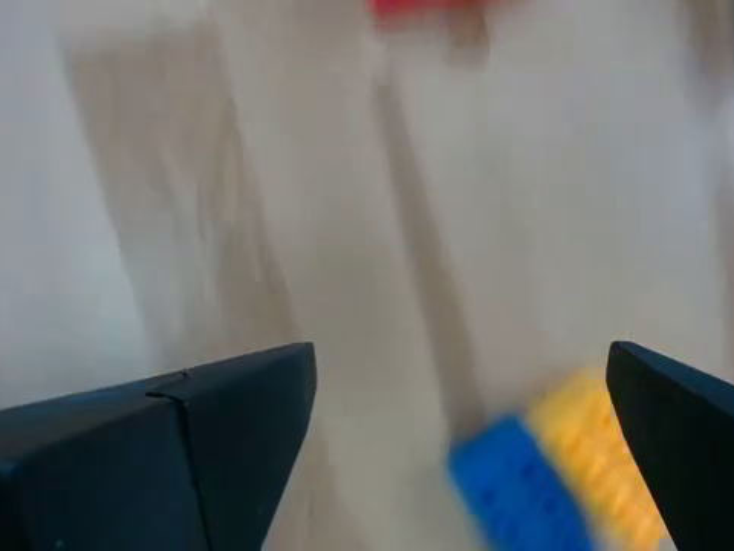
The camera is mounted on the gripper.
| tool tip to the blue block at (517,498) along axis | 3.5cm |
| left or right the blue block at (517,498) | Right |
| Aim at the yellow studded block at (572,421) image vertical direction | Down |
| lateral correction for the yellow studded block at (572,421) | Right |
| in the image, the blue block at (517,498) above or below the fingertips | Below |
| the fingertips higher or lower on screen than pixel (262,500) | Higher |
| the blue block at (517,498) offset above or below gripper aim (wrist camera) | 7.1cm down |
